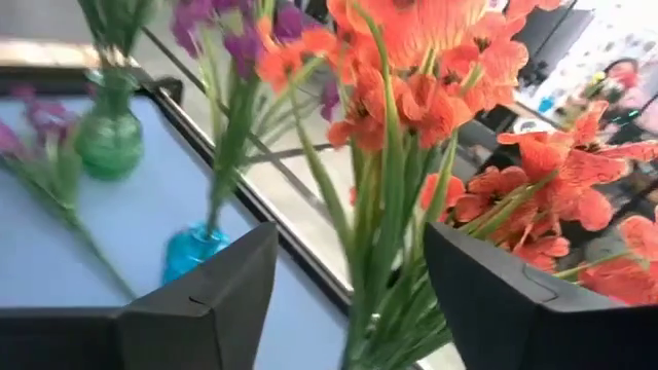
Which side of the fingers is the green vase at (108, 140) on, and how far over? Roughly is fine.
=> Left by 0.27 metres.
